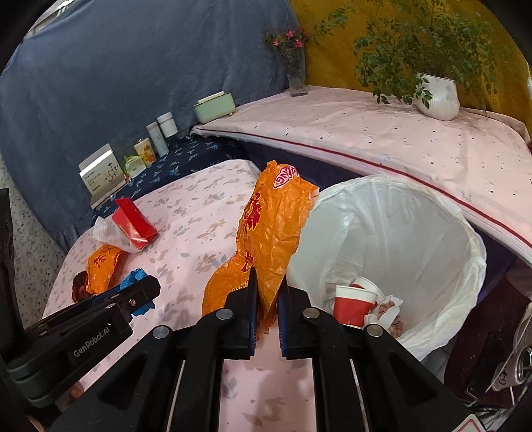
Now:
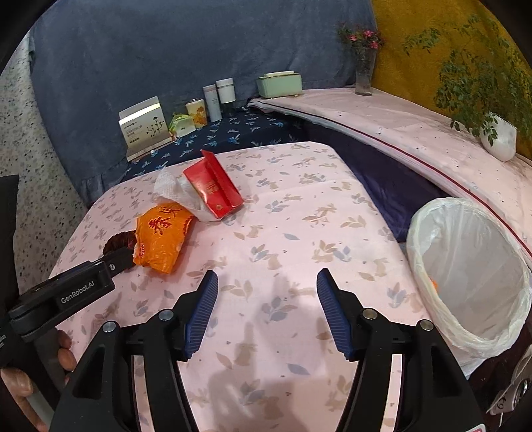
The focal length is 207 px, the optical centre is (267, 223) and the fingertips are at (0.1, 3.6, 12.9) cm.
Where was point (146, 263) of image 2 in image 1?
[92, 290]
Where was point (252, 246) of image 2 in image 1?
[158, 267]
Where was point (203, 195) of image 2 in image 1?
[126, 234]
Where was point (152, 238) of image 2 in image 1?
[94, 272]
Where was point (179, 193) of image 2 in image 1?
[110, 235]
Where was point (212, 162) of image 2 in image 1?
[128, 205]
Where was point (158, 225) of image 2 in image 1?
[98, 261]
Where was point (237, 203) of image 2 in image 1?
[149, 235]
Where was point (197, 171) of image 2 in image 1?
[119, 215]
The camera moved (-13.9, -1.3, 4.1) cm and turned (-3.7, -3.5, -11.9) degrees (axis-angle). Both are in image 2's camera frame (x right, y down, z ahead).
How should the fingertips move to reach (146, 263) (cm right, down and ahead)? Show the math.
Match in image 1: (92, 290)
Lens distortion: too large to triangulate
Depth ≈ 21.6 cm
Right of the camera ≈ -14.7 cm
Down from the camera ≈ 4.8 cm
Offset = (right, down, depth) - fingertips = (-14.7, 4.8, 21.6) - (0.1, 3.6, 12.9) = (-14.8, 1.2, 8.7) cm
Is that point where the fingertips would close? no
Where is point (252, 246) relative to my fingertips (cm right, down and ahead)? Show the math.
Match in image 1: (158, 267)
Lens distortion: too large to triangulate
Depth ≈ 25.3 cm
Right of the camera = (x - centre x) · depth / focal length = (252 - 267) · 25.3 / 207 = -1.8 cm
Down from the camera = (y - centre y) · depth / focal length = (246 - 223) · 25.3 / 207 = 2.8 cm
Offset = (right, down, depth) - fingertips = (-1.8, 2.8, 25.3) - (0.1, 3.6, 12.9) = (-1.9, -0.8, 12.4) cm
Is that point where the fingertips would close? no
